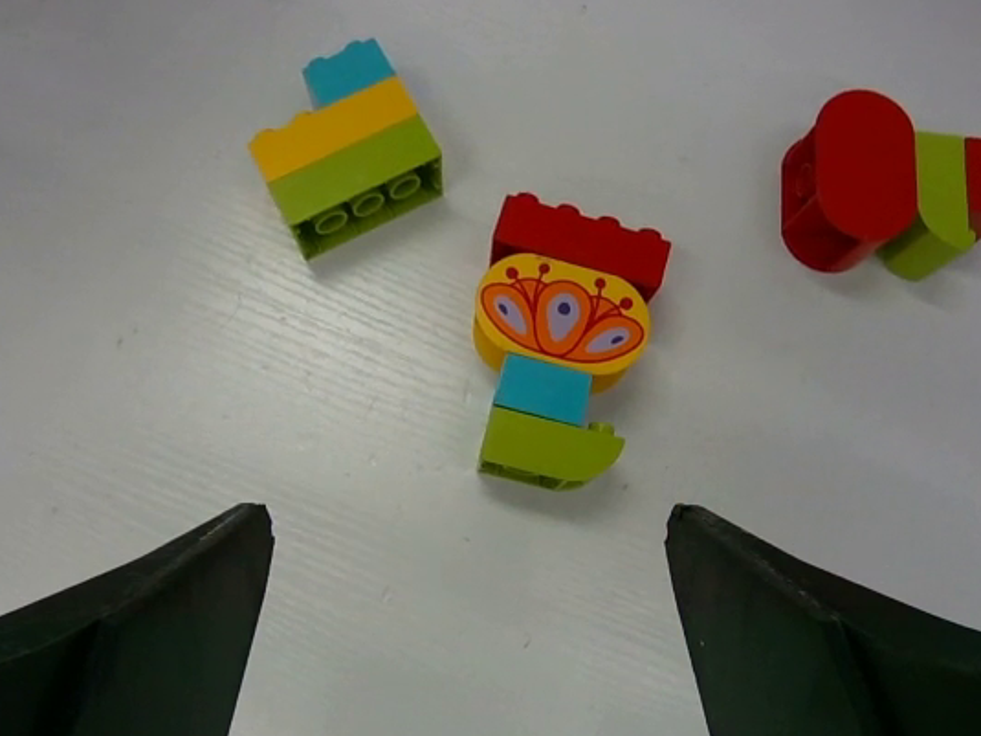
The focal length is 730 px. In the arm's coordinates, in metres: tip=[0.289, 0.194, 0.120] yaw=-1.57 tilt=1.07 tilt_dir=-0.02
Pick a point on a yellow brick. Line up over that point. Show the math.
Yellow brick: pixel (314, 136)
Going straight down, the gripper lands at: (462, 547)
Gap right in the image ≈ -0.054 m
Gap up in the image ≈ 0.149 m
Image right, in the arm's axes = (cos(yaw), sin(yaw)) = (cos(-1.57), sin(-1.57)) = (0.001, -1.000)
Image up, in the arm's axes = (-sin(yaw), cos(yaw)) = (1.000, 0.001)
Move = gap right · image right + gap up · image up = -0.054 · (0.001, -1.000) + 0.149 · (1.000, 0.001) = (0.149, 0.054) m
Goal = tip + move = (0.289, 0.194) + (0.149, 0.054) = (0.438, 0.248) m
Length of the move = √(0.149² + 0.054²) = 0.158 m
Lined up already (within 0.02 m)? 0.158 ≥ 0.02, so no
